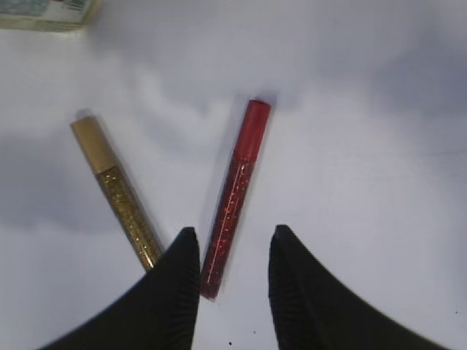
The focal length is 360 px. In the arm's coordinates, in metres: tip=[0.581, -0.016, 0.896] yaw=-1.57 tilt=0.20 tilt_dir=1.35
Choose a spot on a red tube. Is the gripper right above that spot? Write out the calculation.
Red tube: pixel (236, 194)
Spot straight below the gripper: (258, 152)
Gap right in the picture ≈ -0.011 m
Gap up in the picture ≈ -0.025 m
Picture right, in the arm's axes = (cos(yaw), sin(yaw)) = (cos(-1.57), sin(-1.57)) = (0.001, -1.000)
Picture up, in the arm's axes = (-sin(yaw), cos(yaw)) = (1.000, 0.001)
Move = gap right * picture right + gap up * picture up = -0.011 * (0.001, -1.000) + (-0.025) * (1.000, 0.001) = (-0.025, 0.011) m
New position = tip + move = (0.581, -0.016) + (-0.025, 0.011) = (0.556, -0.005) m
Length of the move = sqrt((-0.025)^2 + 0.011^2) = 0.027 m
Lined up (within 0.02 m)? 0.027 >= 0.02, so no
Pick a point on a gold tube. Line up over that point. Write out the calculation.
Gold tube: pixel (117, 191)
Spot straight below the gripper: (258, 152)
Gap right in the picture ≈ -0.083 m
Gap up in the picture ≈ -0.029 m
Picture right, in the arm's axes = (cos(yaw), sin(yaw)) = (cos(-1.57), sin(-1.57)) = (0.001, -1.000)
Picture up, in the arm's axes = (-sin(yaw), cos(yaw)) = (1.000, 0.001)
Move = gap right * picture right + gap up * picture up = -0.083 * (0.001, -1.000) + (-0.029) * (1.000, 0.001) = (-0.029, 0.083) m
New position = tip + move = (0.581, -0.016) + (-0.029, 0.083) = (0.552, 0.067) m
Length of the move = sqrt((-0.029)^2 + 0.083^2) = 0.088 m
Lined up already (within 0.02 m)? 0.088 >= 0.02, so no
